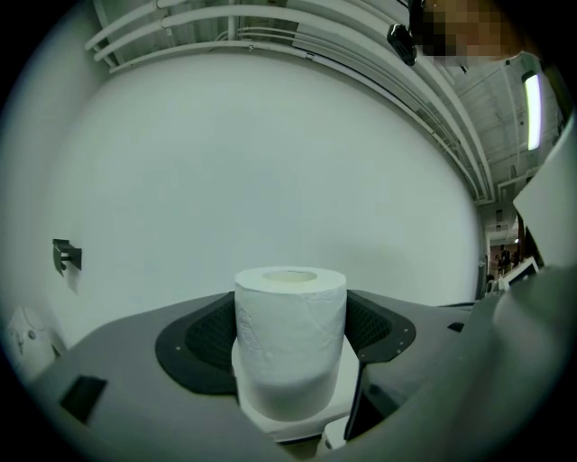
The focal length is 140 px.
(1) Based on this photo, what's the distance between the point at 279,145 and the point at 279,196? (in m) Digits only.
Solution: 0.209
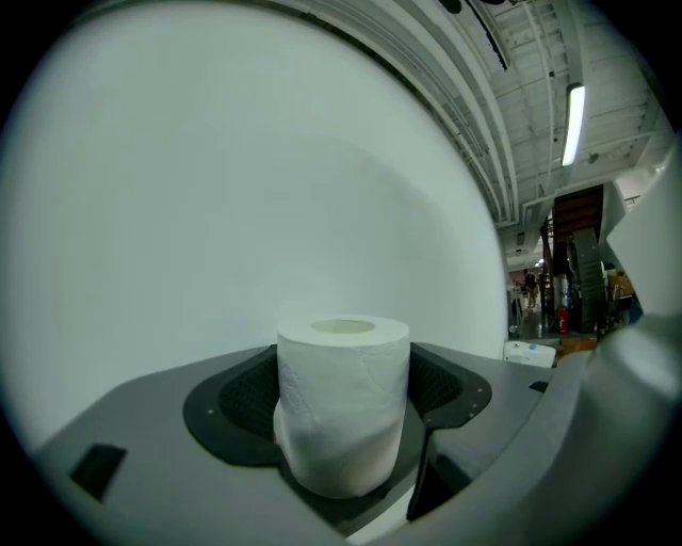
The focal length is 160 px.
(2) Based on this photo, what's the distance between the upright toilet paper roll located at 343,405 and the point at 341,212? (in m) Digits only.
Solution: 0.175
